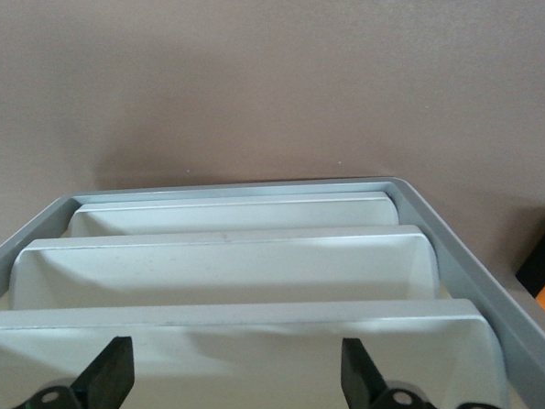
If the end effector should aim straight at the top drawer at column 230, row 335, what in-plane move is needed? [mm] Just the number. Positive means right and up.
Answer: [-3, 12]
